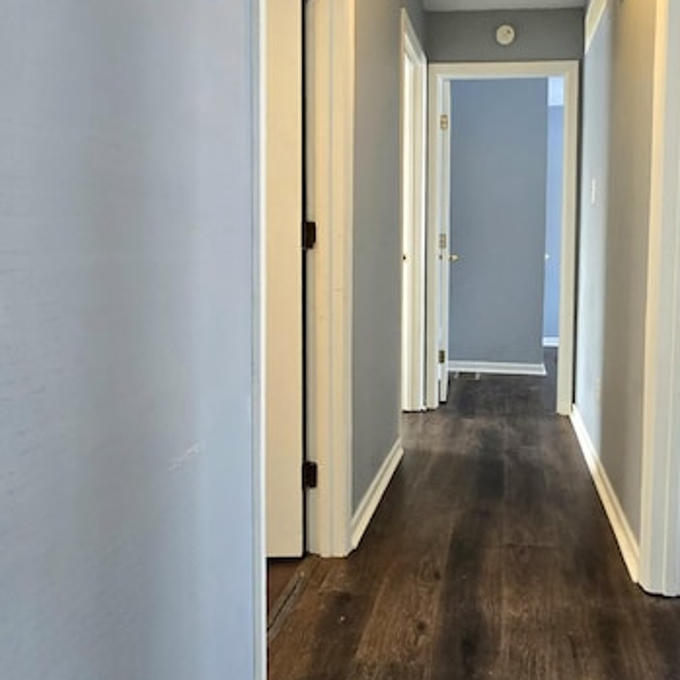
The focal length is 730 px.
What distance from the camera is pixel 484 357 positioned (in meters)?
5.90

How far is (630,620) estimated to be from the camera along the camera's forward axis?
6.57 ft

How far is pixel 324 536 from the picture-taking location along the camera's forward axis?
2446mm

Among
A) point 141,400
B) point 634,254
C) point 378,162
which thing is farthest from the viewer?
point 378,162

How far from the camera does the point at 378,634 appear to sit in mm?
1975

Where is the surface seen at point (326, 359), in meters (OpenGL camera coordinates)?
(-0.04, -0.06, -2.34)

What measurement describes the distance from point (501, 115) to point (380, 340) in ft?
10.9

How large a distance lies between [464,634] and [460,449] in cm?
176

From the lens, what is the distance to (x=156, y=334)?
110 cm

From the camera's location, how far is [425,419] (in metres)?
4.29

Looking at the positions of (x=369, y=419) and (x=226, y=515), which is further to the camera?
(x=369, y=419)

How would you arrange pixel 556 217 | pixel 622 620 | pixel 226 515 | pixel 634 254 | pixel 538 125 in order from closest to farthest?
pixel 226 515
pixel 622 620
pixel 634 254
pixel 538 125
pixel 556 217

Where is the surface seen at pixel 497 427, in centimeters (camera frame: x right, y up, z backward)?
(90, -49, -410)

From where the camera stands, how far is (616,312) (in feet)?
9.06

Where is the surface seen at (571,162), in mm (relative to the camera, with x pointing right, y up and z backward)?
(1369, 1045, -4143)

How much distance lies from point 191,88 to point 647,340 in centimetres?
152

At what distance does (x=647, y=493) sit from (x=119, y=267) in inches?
68.6

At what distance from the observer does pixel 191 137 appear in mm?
1183

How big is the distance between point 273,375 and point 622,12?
1894mm

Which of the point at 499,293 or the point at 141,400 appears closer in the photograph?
the point at 141,400

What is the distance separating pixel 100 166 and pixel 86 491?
399 millimetres

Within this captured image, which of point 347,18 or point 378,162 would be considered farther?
point 378,162

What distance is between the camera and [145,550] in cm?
109
